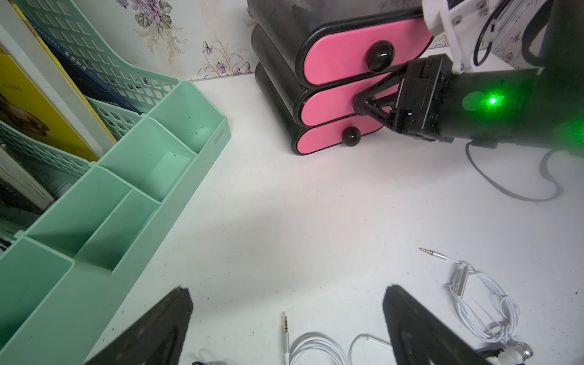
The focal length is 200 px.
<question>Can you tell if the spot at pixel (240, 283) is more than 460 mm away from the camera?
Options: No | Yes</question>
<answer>No</answer>
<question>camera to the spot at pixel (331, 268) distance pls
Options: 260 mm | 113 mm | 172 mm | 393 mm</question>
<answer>260 mm</answer>
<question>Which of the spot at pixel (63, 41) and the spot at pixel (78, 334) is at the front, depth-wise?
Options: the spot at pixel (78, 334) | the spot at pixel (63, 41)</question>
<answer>the spot at pixel (78, 334)</answer>
